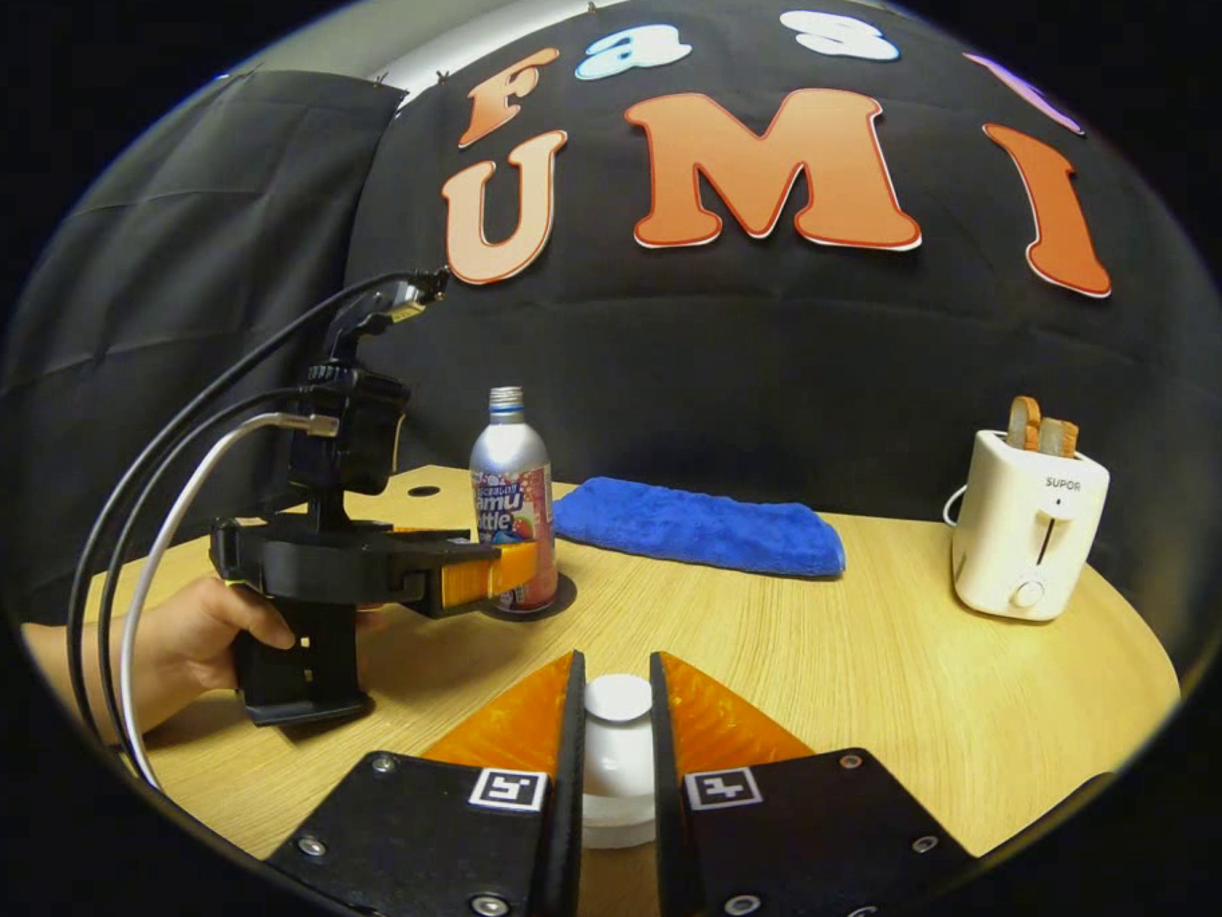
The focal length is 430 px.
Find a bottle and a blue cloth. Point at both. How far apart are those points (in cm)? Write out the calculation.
Bottle: at (511, 516), depth ≈ 29.1 cm
Blue cloth: at (696, 528), depth ≈ 44.3 cm
Offset in the image plane ≈ 16.2 cm
Depth offset = 44.3 - 29.1 = 15.2 cm
Straight-line distance = sqrt(offset in the image plane^2 + depth offset^2) = sqrt(16.2^2 + 15.2^2) = 22.2 cm
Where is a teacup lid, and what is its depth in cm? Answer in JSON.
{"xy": [617, 731], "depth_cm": 10.3}
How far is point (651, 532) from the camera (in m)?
0.447
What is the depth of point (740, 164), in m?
0.377
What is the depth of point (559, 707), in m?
0.107
